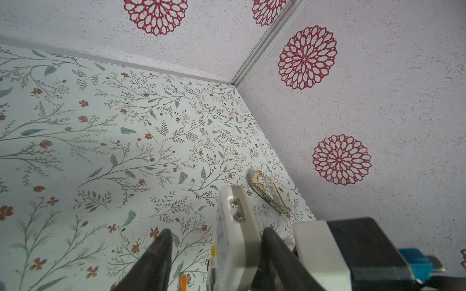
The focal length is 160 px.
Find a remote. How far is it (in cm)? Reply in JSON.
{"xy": [238, 242], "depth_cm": 8.0}
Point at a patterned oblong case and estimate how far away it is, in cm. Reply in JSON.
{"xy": [269, 193], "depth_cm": 48.5}
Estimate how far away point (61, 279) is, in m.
0.213
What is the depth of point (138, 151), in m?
0.362
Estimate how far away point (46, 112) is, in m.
0.304
